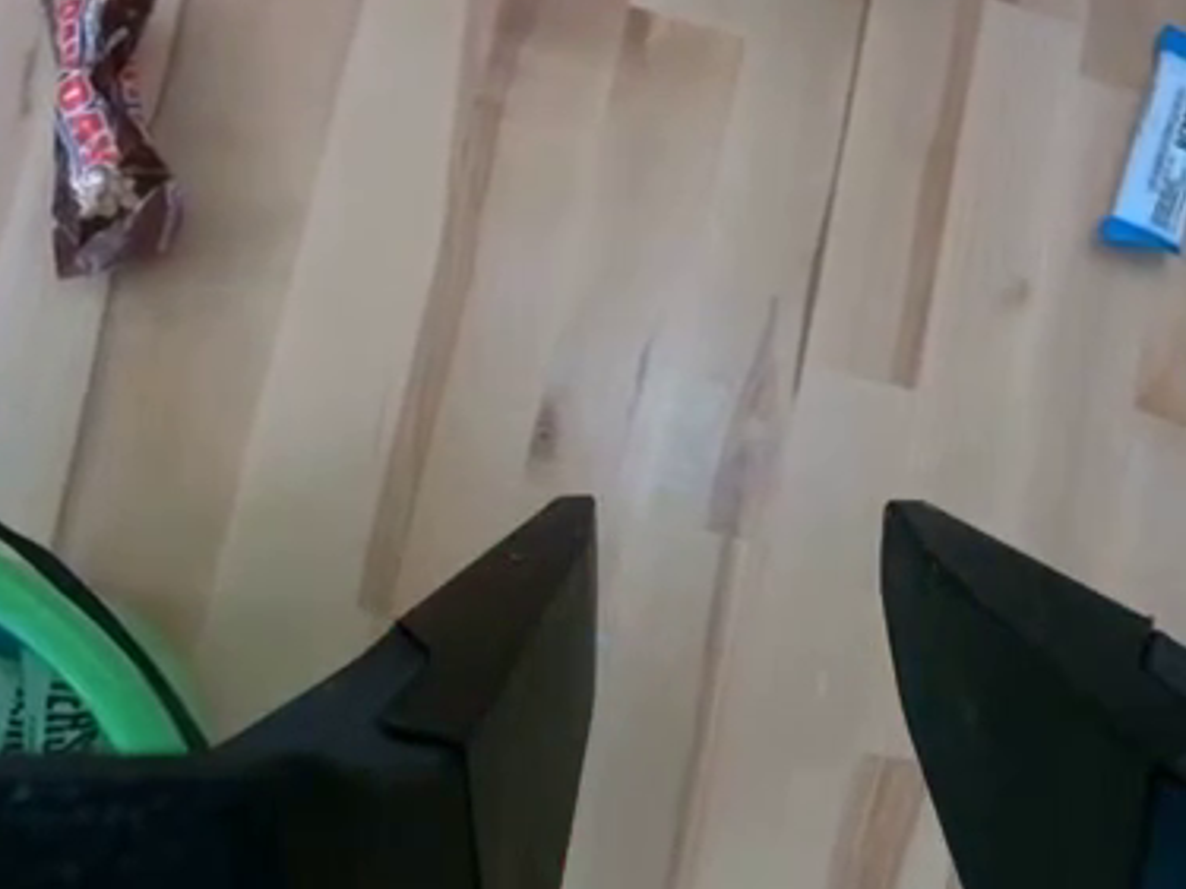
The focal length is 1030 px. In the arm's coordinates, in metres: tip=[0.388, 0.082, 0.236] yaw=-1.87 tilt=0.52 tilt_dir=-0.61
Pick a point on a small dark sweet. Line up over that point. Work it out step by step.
Small dark sweet: pixel (112, 185)
Where the gripper would land: (561, 519)
Error right in the picture ≈ -0.137 m
Error up in the picture ≈ 0.098 m
Picture right, in the arm's axes = (cos(yaw), sin(yaw)) = (cos(-1.87), sin(-1.87)) = (-0.295, -0.956)
Picture up, in the arm's axes = (-sin(yaw), cos(yaw)) = (0.956, -0.295)
Move = error right · picture right + error up · picture up = -0.137 · (-0.295, -0.956) + 0.098 · (0.956, -0.295) = (0.134, 0.102) m
New position = tip + move = (0.388, 0.082) + (0.134, 0.102) = (0.522, 0.184) m
Length of the move = √(0.134² + 0.102²) = 0.168 m
Lined up before the move (within 0.02 m)? 0.168 ≥ 0.02, so no
